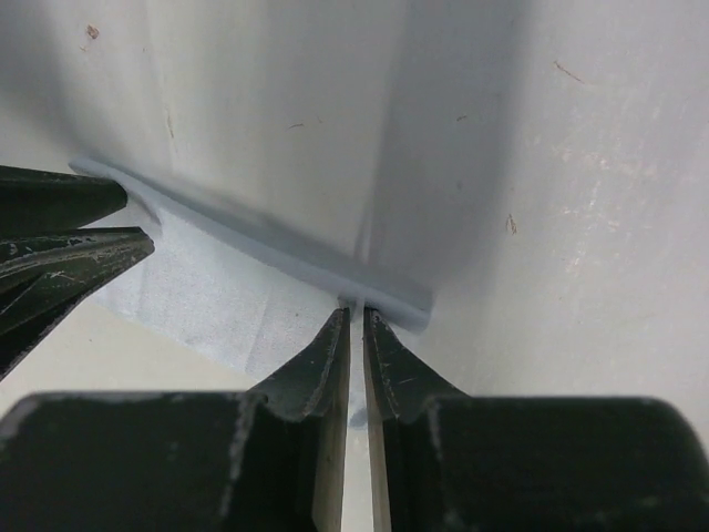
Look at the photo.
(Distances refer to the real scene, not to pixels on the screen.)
point (157, 149) → point (421, 216) length ... 9.3 cm
depth to point (651, 274) ... 12.0 cm
direct distance point (461, 155)–point (224, 349) ... 12.1 cm
farther one between point (423, 47) and point (278, 218) ... point (278, 218)
